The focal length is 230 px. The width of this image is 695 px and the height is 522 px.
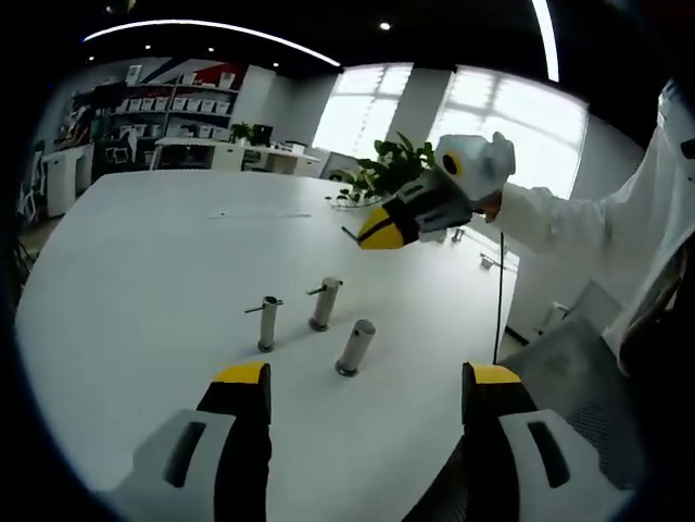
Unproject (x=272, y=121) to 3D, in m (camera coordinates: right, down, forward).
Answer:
(-2.134, -3.398, 4.324)

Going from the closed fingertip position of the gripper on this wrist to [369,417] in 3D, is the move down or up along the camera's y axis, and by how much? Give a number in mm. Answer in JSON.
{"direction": "down", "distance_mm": 84}

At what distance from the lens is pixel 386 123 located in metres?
2.845

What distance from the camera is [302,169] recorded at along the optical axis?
120.40 inches

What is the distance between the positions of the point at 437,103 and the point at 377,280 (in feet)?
9.339

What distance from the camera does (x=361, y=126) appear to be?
314.8 cm

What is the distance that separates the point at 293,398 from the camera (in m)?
0.177

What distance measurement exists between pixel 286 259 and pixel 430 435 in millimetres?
342

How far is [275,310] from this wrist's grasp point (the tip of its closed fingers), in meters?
0.115

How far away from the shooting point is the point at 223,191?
59.5 centimetres

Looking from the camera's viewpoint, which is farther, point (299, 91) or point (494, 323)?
point (299, 91)

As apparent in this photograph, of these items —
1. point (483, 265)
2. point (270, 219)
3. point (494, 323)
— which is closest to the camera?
point (494, 323)

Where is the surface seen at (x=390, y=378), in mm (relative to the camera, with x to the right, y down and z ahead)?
(31, 127, 235)

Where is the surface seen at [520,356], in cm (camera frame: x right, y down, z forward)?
(24.4, 13.9, 27.4)

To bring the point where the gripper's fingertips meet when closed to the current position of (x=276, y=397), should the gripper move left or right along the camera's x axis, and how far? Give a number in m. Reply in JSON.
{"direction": "left", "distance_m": 0.081}

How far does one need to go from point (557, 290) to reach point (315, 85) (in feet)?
17.864

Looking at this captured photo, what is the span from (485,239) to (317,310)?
165.7cm

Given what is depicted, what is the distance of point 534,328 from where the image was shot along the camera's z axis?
183.6 cm

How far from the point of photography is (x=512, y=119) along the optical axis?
5.690 ft

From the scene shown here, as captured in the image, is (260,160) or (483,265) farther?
(260,160)

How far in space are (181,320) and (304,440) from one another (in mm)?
180

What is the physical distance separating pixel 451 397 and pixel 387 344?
109 mm

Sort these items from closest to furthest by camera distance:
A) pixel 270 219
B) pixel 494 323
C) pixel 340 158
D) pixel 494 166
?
pixel 494 166 → pixel 494 323 → pixel 270 219 → pixel 340 158

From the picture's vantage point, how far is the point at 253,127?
9.150ft

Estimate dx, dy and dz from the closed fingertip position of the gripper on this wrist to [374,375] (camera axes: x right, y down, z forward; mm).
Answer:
(9, 62, 118)

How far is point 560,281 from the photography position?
1647 millimetres

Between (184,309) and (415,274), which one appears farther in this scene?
(415,274)
